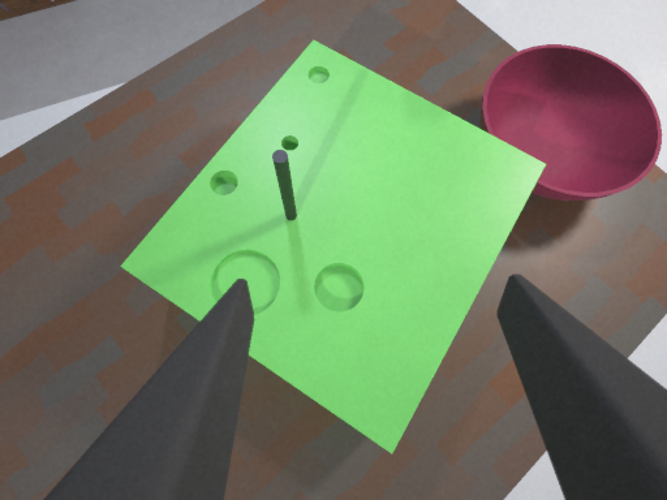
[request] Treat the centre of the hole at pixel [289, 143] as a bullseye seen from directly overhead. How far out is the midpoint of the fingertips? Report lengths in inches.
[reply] 4.8 in
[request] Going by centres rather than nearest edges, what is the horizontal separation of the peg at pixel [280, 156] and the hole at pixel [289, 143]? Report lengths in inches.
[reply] 1.9 in
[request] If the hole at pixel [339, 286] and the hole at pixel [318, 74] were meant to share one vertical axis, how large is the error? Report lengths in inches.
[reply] 5.7 in
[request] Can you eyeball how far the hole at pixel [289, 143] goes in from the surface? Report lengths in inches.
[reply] 0.4 in
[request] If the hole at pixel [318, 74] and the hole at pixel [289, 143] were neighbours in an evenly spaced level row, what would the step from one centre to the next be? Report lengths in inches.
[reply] 2.2 in
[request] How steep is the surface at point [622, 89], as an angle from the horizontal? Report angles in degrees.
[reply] 75 degrees
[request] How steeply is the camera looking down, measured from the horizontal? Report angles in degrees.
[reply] 72 degrees
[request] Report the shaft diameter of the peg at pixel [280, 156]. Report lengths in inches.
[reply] 0.3 in
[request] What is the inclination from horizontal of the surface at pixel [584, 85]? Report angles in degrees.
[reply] 61 degrees
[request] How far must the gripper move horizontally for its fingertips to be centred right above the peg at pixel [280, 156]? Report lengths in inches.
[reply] 3.0 in
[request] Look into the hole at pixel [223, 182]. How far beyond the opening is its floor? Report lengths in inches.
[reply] 0.3 in
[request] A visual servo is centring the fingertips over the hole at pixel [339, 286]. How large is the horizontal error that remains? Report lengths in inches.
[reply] 1.1 in
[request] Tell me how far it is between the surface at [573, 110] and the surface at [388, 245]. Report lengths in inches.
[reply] 9.3 in
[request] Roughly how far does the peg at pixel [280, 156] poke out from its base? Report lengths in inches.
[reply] 2.6 in
